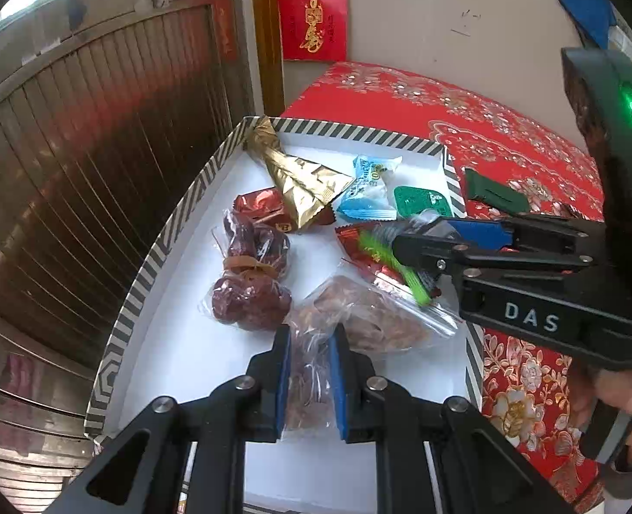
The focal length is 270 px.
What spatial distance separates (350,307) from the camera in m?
0.126

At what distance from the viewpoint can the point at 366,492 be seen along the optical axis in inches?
4.23

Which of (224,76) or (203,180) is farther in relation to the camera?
(224,76)

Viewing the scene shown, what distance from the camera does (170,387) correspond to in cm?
13.9

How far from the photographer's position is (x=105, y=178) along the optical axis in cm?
28.7

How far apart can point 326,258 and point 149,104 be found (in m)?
0.391

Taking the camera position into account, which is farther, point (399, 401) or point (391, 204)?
point (391, 204)

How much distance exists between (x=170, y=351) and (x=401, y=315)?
0.484 ft

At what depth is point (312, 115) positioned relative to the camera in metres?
0.339

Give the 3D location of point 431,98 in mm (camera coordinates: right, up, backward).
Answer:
(230, 313, -422)

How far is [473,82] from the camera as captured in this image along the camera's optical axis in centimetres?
49.1

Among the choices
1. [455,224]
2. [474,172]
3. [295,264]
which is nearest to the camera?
[455,224]

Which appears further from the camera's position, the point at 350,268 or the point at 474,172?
the point at 474,172

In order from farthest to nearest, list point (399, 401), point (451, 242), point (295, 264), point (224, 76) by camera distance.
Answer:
point (224, 76) > point (295, 264) > point (451, 242) > point (399, 401)

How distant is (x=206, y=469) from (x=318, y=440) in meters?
0.108

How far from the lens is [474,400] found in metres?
0.115

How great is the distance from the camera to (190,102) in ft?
1.346

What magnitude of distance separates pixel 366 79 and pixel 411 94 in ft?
0.322

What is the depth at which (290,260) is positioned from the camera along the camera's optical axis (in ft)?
0.645

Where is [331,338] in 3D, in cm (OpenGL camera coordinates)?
(0.7, -3.4, -10.7)

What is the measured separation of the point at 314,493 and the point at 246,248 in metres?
0.155

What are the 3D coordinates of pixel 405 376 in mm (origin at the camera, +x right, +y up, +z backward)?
(57, -75, -150)

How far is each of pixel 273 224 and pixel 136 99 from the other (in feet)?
1.105
